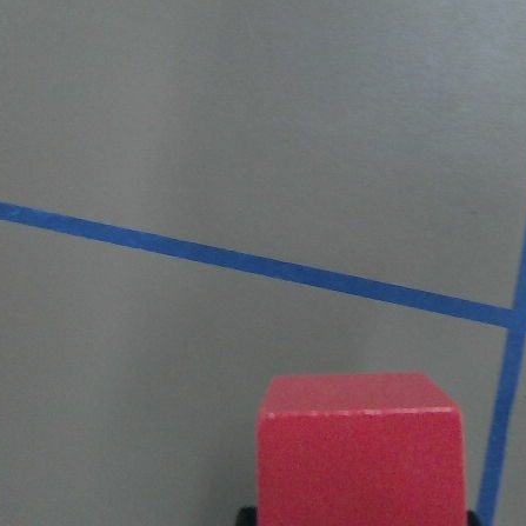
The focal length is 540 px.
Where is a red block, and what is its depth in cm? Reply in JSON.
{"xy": [361, 450], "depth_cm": 13.3}
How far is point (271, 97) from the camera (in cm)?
30.2
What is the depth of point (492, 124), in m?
0.29
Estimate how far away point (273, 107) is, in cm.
30.2
